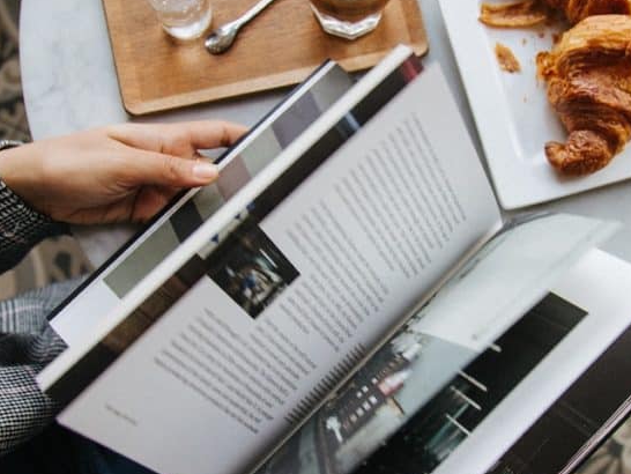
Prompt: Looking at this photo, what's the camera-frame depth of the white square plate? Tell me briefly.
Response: Approximately 77.4cm.

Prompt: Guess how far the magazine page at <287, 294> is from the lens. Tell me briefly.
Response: About 58.7cm.

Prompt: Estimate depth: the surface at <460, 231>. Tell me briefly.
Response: The depth is 65.8cm.

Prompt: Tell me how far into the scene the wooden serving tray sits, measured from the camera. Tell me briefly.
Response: 78.6cm.

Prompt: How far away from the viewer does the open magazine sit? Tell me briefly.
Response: Looks like 64.9cm.

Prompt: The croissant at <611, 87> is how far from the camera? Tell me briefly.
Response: Approximately 72.2cm.

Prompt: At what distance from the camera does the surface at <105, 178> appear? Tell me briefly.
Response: Approximately 71.8cm.

